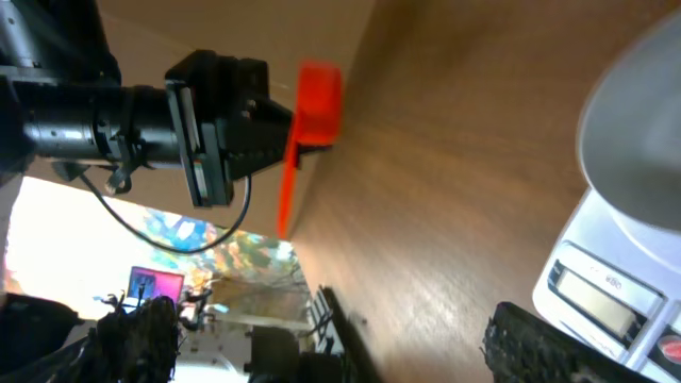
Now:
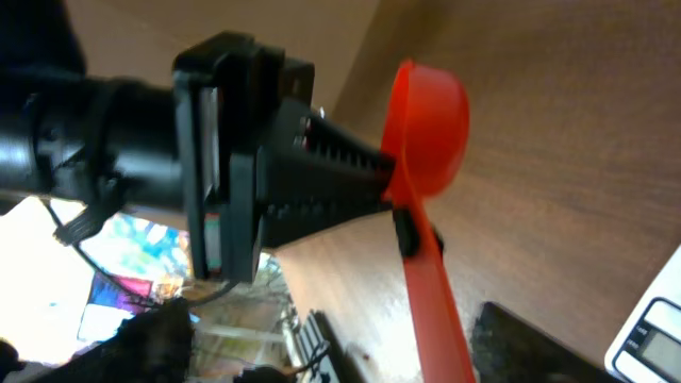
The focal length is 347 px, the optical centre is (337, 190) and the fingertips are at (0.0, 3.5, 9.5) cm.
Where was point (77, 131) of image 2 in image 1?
[116, 119]
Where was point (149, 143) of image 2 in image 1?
[158, 122]
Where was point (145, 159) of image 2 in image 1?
[156, 132]
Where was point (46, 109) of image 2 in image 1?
[99, 107]
